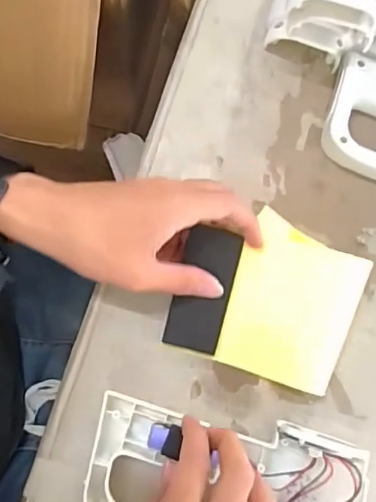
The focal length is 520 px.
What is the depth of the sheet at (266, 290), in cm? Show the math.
Opposite edges: (183, 255), (353, 316)
Real span ≈ 13.1 cm
Span in pixels = √((353 − 183)² + (316 − 255)²) = 181 px
Distance from the camera = focal length × real span ÷ span in pixels = 520 × 13.1 ÷ 181 = 37.6 cm
